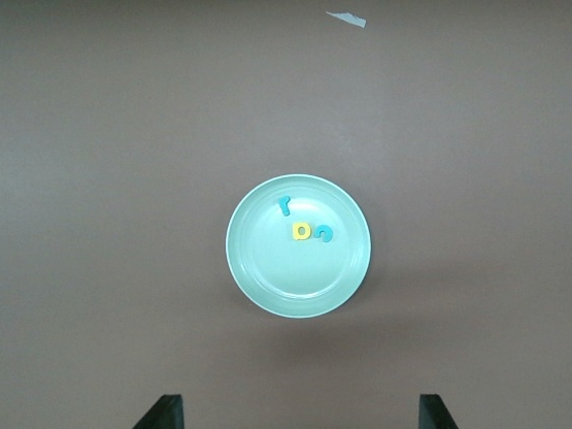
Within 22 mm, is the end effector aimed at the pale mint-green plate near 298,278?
no
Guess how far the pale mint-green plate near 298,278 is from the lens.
about 569 mm
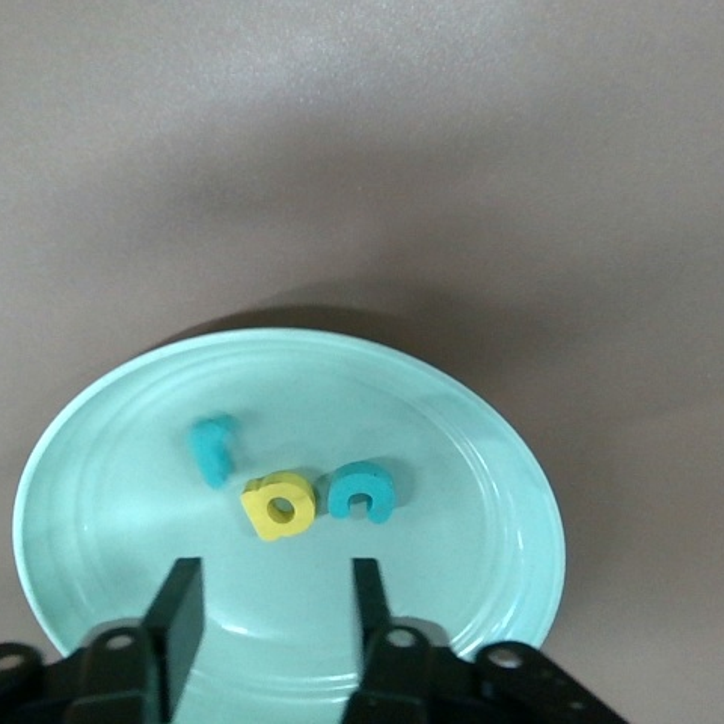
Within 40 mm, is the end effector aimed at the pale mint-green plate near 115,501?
no
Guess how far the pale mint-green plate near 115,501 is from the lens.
about 222 mm
